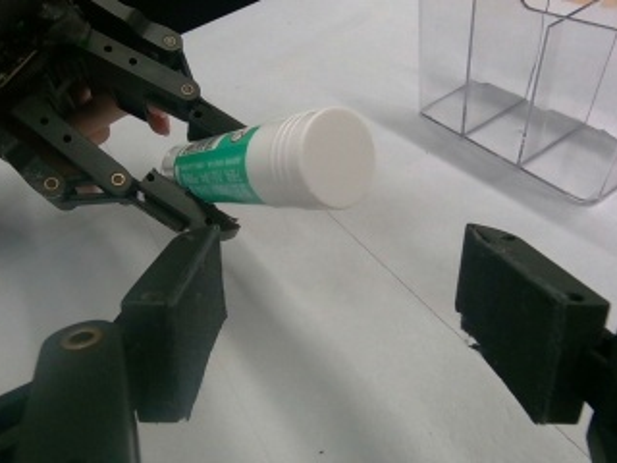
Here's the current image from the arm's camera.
- what is distance of the organizer at (562, 87) to the camera
(Unit: centimetres) A rough figure will do. Spell it out.
- nineteen centimetres
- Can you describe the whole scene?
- Two black grippers are seen over a white tabletop: one at the upper left holds a green cylinder with a white ridged end, and the other, in the foreground, has its jaws open with nothing between them. A clear plastic container with dividers stands at the upper right. Part of a person's hand can be seen behind the gripper at the upper left.
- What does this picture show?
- A black gripper is holding a green and white cylindrical object above a white surface, with a second pair of black jaws open in the foreground and a clear divided container at the upper right.
- What depth would a depth sensor at the camera report for point (238, 363), in centimetres? A rough figure will do. Spell it out.
- nineteen centimetres
